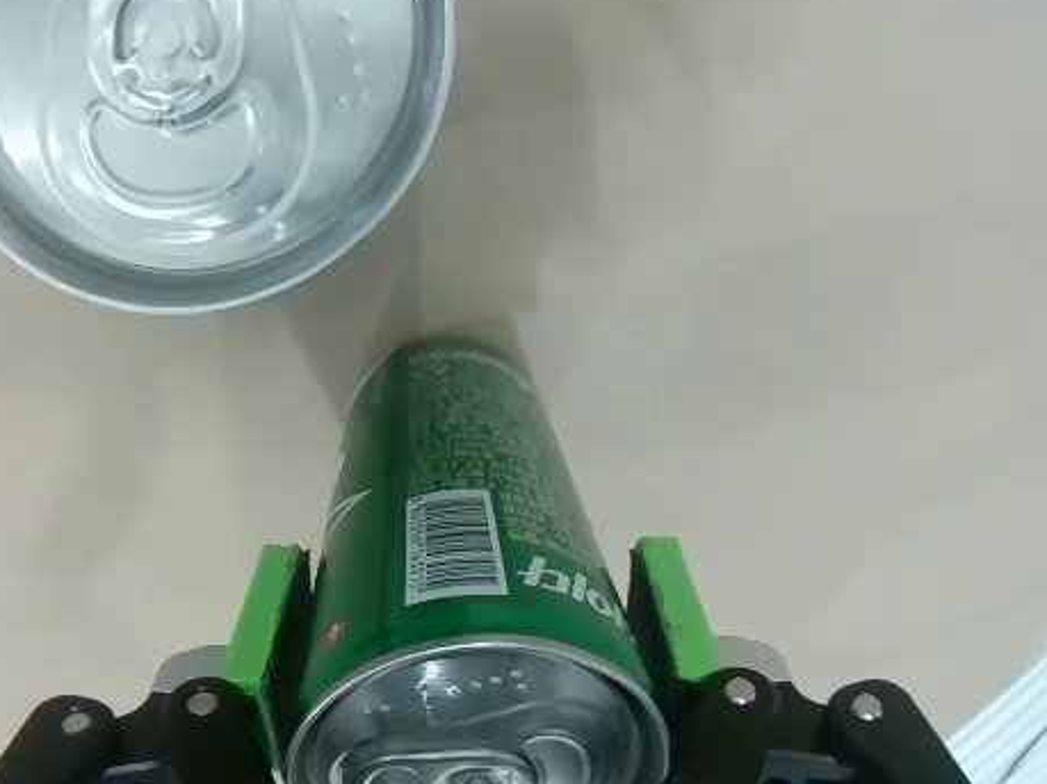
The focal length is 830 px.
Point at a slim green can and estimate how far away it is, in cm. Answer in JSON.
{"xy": [464, 554], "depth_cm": 11.1}
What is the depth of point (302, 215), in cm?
7.3
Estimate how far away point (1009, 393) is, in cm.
23.0
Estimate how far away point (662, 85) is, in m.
0.193
